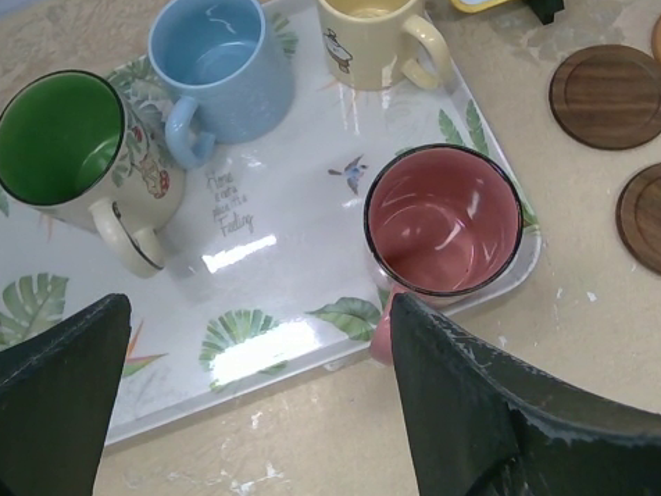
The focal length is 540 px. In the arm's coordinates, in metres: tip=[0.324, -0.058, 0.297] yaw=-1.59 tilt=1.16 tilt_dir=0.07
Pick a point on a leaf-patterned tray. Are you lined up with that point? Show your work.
Leaf-patterned tray: at (268, 293)
Spot straight below the gripper: (347, 360)
Offset right in the image ≈ -0.059 m
Offset up in the image ≈ 0.052 m
Image right, in the arm's axes = (cos(yaw), sin(yaw)) = (cos(-1.59), sin(-1.59)) = (-0.019, -1.000)
Image up, in the arm's axes = (-sin(yaw), cos(yaw)) = (1.000, -0.019)
Move = offset right × image right + offset up × image up = -0.059 × (-0.019, -1.000) + 0.052 × (1.000, -0.019) = (0.053, 0.058) m
Target = tip + move = (0.324, -0.058) + (0.053, 0.058) = (0.377, 0.000) m
Distance to move = √(0.053² + 0.058²) = 0.079 m
Lined up (within 0.02 m)? 0.079 ≥ 0.02, so no
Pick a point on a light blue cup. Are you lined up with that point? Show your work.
Light blue cup: at (215, 50)
Spot straight below the gripper: (347, 360)
Offset right in the image ≈ -0.102 m
Offset up in the image ≈ 0.262 m
Image right, in the arm's axes = (cos(yaw), sin(yaw)) = (cos(-1.59), sin(-1.59)) = (-0.019, -1.000)
Image up, in the arm's axes = (-sin(yaw), cos(yaw)) = (1.000, -0.019)
Move = offset right × image right + offset up × image up = -0.102 × (-0.019, -1.000) + 0.262 × (1.000, -0.019) = (0.264, 0.097) m
Target = tip + move = (0.324, -0.058) + (0.264, 0.097) = (0.588, 0.039) m
Distance to move = √(0.264² + 0.097²) = 0.281 m
Lined up (within 0.02 m)? 0.281 ≥ 0.02, so no
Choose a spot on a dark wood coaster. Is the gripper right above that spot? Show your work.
Dark wood coaster: at (610, 91)
Spot straight below the gripper: (347, 360)
Offset right in the image ≈ 0.214 m
Offset up in the image ≈ 0.199 m
Image right, in the arm's axes = (cos(yaw), sin(yaw)) = (cos(-1.59), sin(-1.59)) = (-0.019, -1.000)
Image up, in the arm's axes = (-sin(yaw), cos(yaw)) = (1.000, -0.019)
Move = offset right × image right + offset up × image up = 0.214 × (-0.019, -1.000) + 0.199 × (1.000, -0.019) = (0.195, -0.218) m
Target = tip + move = (0.324, -0.058) + (0.195, -0.218) = (0.519, -0.276) m
Distance to move = √(0.195² + (-0.218)²) = 0.292 m
Lined up (within 0.02 m)? 0.292 ≥ 0.02, so no
